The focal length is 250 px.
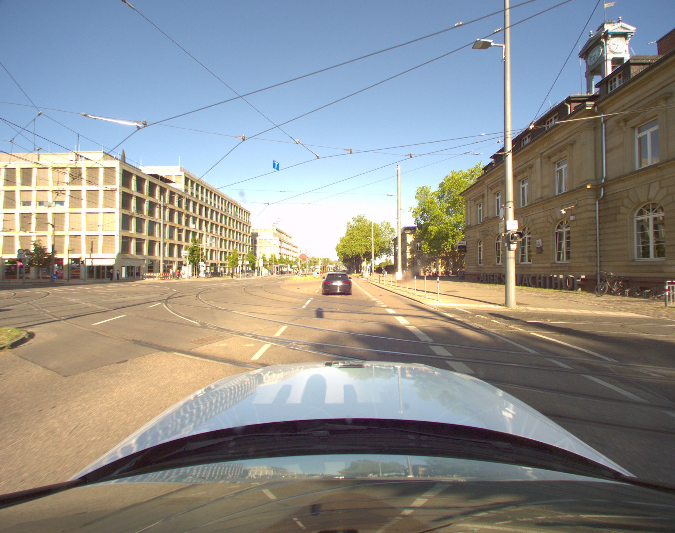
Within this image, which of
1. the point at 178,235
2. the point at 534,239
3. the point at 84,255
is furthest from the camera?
the point at 178,235

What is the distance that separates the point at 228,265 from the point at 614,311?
72920 millimetres

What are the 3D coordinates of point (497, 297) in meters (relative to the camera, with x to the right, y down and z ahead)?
(7.73, 1.60, 12.59)

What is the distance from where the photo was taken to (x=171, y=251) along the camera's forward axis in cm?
5447

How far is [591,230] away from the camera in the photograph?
14.1 metres

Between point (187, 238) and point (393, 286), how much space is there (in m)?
56.5

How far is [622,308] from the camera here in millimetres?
8857

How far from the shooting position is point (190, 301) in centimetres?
1270

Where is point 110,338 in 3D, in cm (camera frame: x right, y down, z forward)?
(-523, 164, 569)

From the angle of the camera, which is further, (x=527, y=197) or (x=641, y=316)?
(x=527, y=197)

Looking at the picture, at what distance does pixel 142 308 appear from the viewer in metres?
10.3

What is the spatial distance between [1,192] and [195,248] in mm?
29619

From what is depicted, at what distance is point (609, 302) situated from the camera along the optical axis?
403 inches

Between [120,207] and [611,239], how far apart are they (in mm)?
59151

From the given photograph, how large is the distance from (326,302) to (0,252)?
63012mm

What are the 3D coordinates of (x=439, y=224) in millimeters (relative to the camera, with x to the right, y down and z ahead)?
(18736, -7563, 48390)

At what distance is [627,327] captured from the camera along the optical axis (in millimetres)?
6321

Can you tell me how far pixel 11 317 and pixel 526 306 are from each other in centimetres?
1823

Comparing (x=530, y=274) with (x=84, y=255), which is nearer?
(x=530, y=274)

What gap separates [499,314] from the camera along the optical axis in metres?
8.27

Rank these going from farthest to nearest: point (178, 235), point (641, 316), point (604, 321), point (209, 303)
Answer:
point (178, 235), point (209, 303), point (641, 316), point (604, 321)

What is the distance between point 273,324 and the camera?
22.5ft
